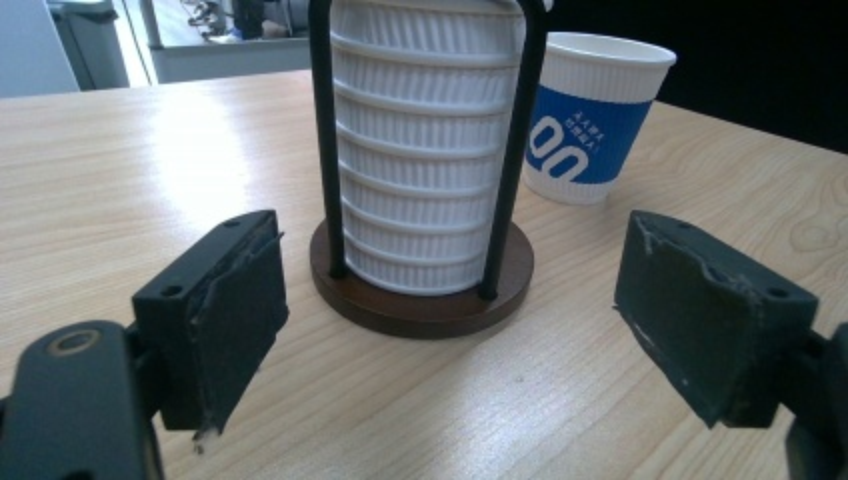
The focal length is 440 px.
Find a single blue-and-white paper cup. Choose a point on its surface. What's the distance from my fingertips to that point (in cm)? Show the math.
Where the fingertips would meet: at (462, 247), depth ≈ 11.2 cm
Single blue-and-white paper cup: at (595, 113), depth ≈ 24.1 cm
Forward = object depth − fingertip depth = 24.1 − 11.2 = 12.9 cm
Right of the fingertips ≈ 8.5 cm
Down from the fingertips ≈ -7.3 cm
Total distance = √(forward² + right² + down²) = √(12.9² + 8.5² + (-7.3)²) = 17.1 cm
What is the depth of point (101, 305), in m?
0.18
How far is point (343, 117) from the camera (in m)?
0.15
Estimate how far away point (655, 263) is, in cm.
8.7
